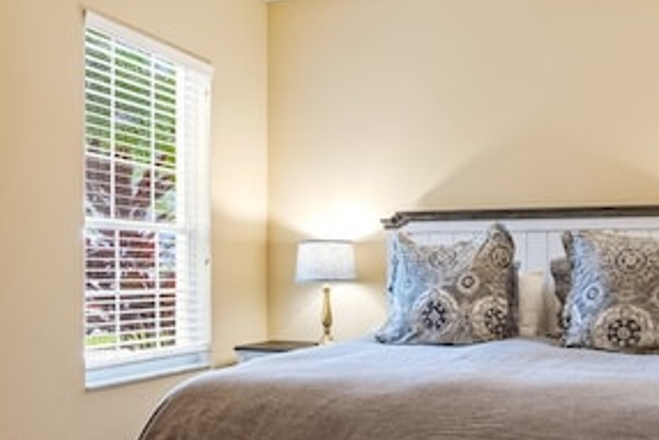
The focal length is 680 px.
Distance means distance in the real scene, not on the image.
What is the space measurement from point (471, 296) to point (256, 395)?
1.27m

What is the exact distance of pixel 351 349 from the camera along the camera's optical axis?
9.46 ft

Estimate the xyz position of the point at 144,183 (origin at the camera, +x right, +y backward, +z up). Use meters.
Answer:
(-0.93, -3.88, 0.18)

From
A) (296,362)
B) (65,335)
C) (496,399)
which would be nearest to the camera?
(496,399)

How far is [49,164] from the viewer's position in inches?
131

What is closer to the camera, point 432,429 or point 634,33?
point 432,429

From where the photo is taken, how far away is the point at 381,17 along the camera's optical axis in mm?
4397

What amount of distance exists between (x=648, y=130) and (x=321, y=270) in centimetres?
206

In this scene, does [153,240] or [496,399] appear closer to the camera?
[496,399]

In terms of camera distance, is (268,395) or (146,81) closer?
(268,395)

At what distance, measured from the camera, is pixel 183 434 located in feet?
7.16

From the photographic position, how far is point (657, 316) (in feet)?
8.44

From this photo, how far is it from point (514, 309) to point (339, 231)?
63.0 inches

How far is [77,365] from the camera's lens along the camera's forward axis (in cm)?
339

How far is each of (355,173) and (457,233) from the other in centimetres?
83

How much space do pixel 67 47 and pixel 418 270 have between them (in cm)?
188

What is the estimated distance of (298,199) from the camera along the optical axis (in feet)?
15.2

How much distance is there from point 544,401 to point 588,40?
8.81 feet

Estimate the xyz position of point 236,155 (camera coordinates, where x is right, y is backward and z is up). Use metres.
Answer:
(-0.54, -4.48, 0.39)

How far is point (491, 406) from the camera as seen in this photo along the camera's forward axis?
179cm

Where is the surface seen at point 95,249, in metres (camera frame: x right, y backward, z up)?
(-1.08, -3.59, -0.16)

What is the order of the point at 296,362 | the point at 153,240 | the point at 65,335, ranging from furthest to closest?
the point at 153,240 > the point at 65,335 > the point at 296,362

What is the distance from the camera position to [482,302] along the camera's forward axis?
9.91ft
